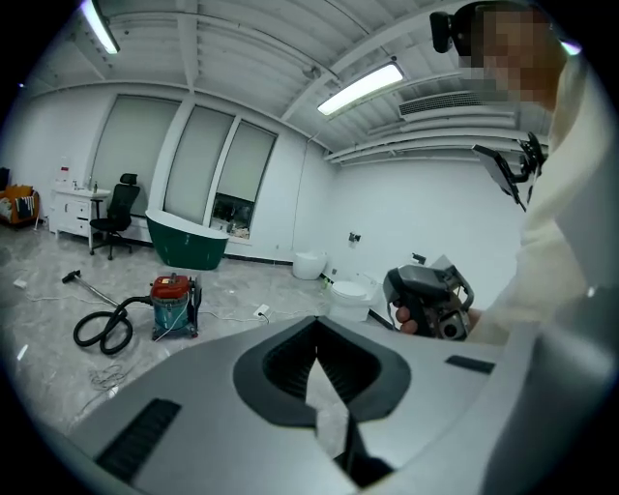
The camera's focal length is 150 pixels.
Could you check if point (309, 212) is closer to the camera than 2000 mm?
nope

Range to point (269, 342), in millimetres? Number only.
73

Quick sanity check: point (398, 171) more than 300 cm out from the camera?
nope

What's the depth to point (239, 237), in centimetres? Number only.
259.0

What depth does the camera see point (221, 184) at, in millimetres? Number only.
2275

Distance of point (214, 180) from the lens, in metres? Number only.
2.084

